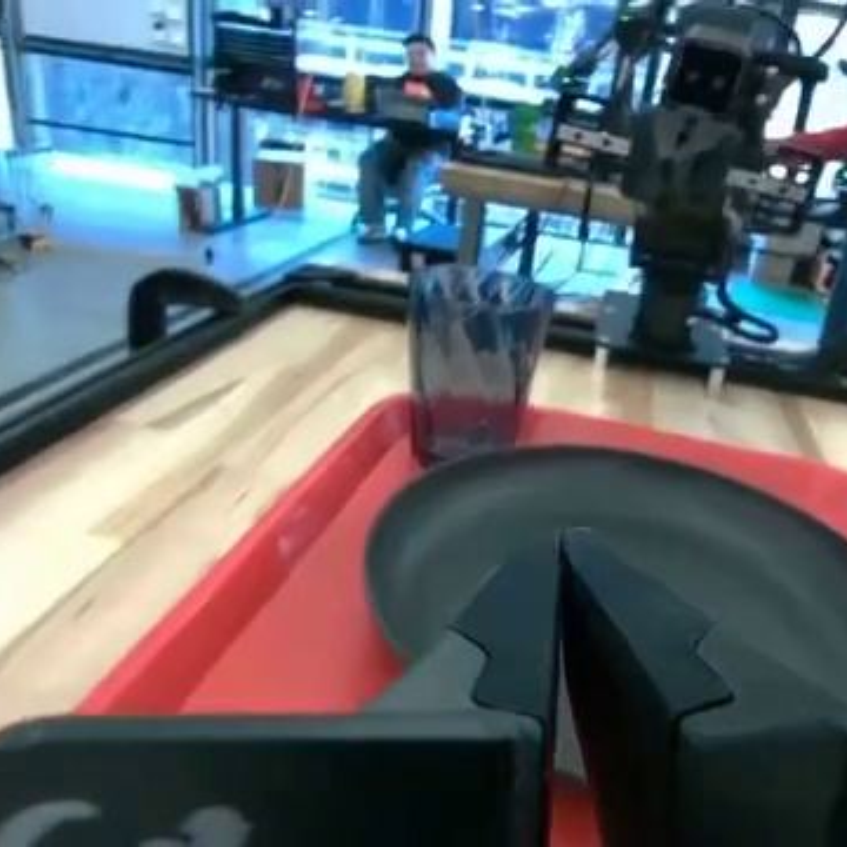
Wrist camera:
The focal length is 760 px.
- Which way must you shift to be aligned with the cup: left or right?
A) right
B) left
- B
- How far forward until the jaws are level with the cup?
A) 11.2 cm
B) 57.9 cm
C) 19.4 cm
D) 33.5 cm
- D
